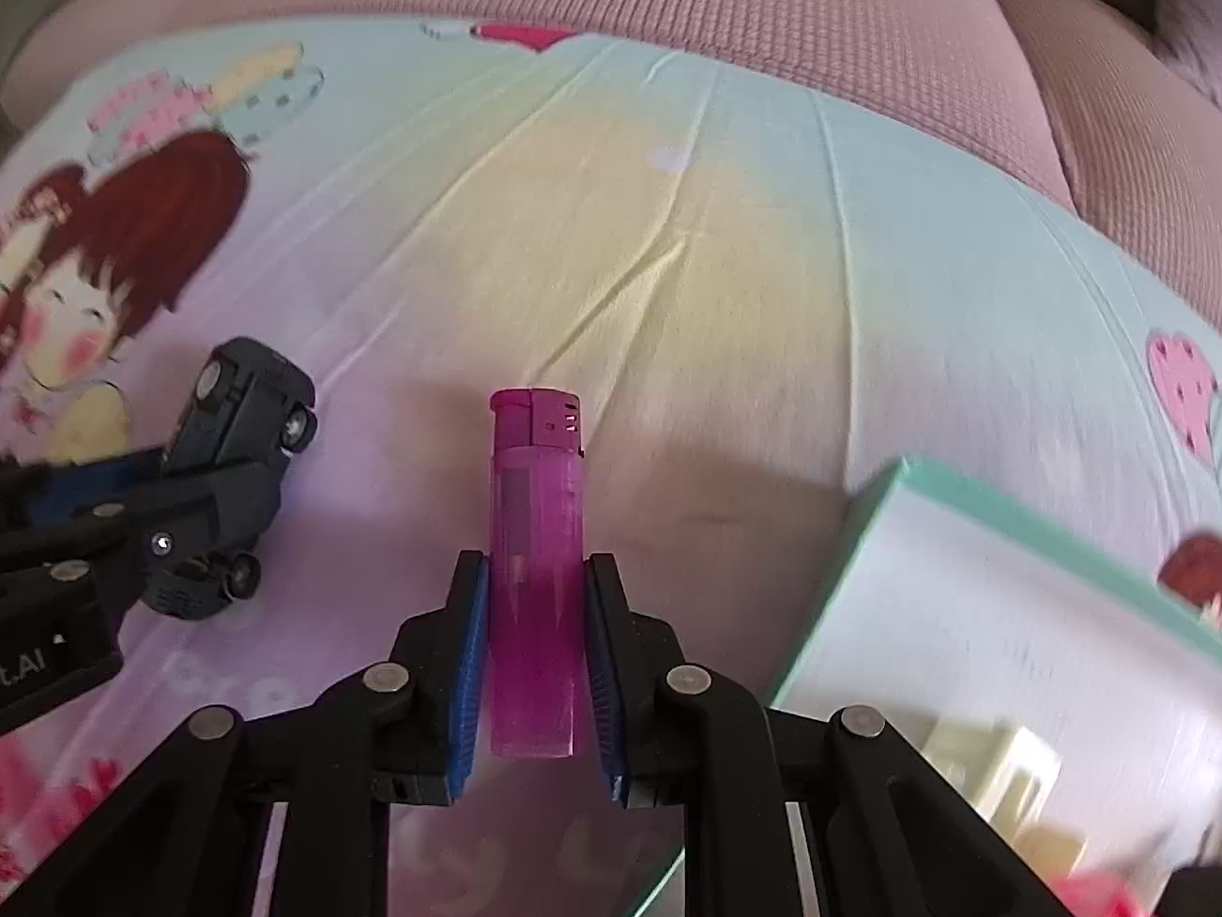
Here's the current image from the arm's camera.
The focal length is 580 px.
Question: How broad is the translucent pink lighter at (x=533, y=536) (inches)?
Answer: 0.7 in.

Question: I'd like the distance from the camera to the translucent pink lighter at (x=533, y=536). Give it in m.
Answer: 0.115 m.

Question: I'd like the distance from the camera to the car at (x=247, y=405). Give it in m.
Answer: 0.132 m.

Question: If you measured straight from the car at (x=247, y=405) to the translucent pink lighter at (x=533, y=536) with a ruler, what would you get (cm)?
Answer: 7.8 cm.

